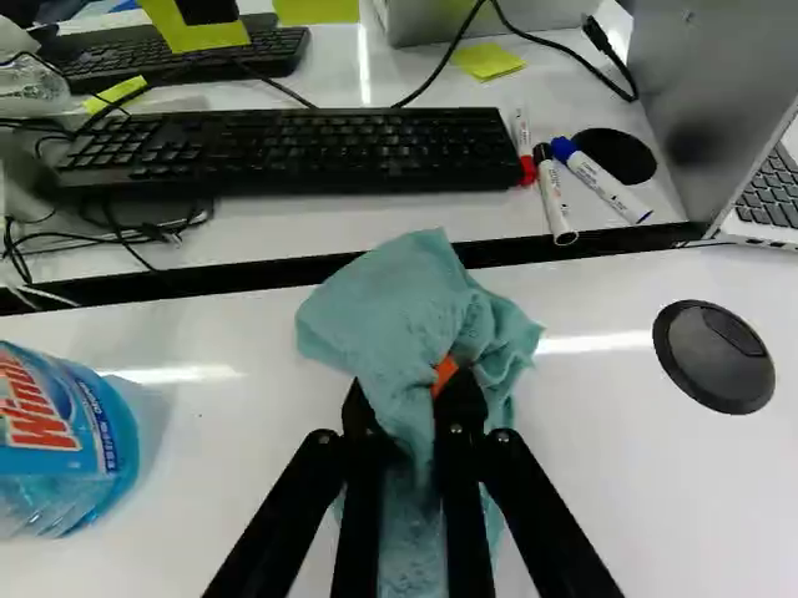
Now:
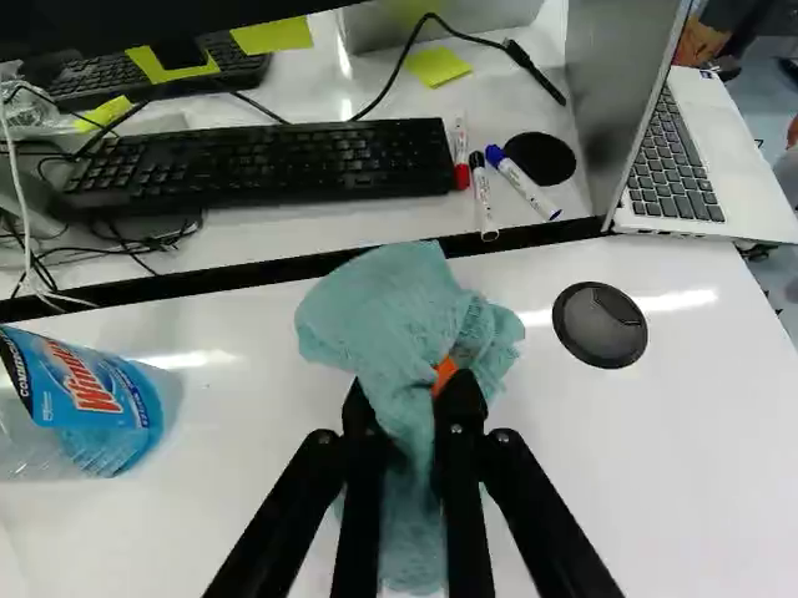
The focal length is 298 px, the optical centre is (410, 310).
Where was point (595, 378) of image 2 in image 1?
[719, 427]
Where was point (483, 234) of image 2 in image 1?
[556, 237]
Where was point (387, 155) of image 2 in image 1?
[437, 142]
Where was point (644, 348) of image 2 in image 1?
[772, 388]
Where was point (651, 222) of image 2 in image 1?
[761, 231]
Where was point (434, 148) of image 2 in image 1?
[493, 137]
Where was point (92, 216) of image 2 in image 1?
[85, 197]
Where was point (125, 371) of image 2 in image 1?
[94, 390]
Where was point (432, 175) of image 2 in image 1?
[491, 165]
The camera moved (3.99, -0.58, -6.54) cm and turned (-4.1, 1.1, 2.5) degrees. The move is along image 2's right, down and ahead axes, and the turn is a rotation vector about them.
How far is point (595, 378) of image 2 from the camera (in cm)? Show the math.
In image 1: (719, 427)
Lens distortion: too large to triangulate
Depth ≈ 27.1 cm
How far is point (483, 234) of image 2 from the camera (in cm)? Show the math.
In image 1: (556, 237)
Lens distortion: small
Without the rotation = (556, 237) rotated by (4.1, -1.1, -2.5) degrees = (548, 208)
Shift in x = 548 - 483 = 65 px
Pixels from centre = 548 - 410 = 138 px
Depth = (focal length · move right - pixels from centre · move ahead) / shift = (298 · 3.99 - 138 · (-6.54)) / 65 = (1189.02 - (-902.52)) / 65 = 2091.54 / 65 = 32.2 cm
